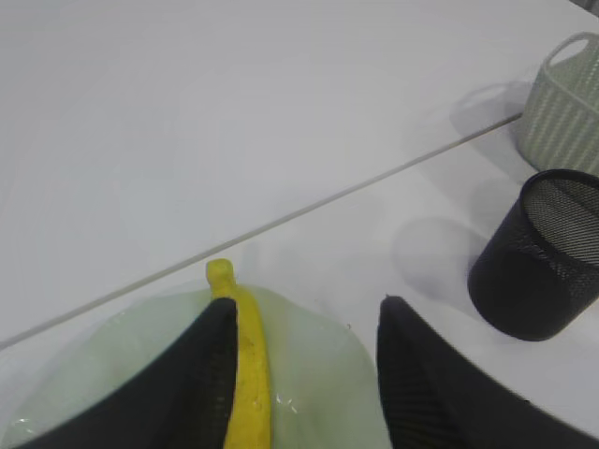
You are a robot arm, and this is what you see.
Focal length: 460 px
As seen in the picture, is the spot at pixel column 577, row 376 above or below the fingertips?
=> below
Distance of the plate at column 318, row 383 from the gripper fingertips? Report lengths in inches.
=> around 7.6 inches
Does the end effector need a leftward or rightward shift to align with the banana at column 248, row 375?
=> left
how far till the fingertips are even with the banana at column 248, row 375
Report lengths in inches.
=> around 4.8 inches
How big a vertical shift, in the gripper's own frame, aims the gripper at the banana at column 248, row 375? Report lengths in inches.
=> 4.8 inches down
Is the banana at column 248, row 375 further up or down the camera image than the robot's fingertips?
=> down
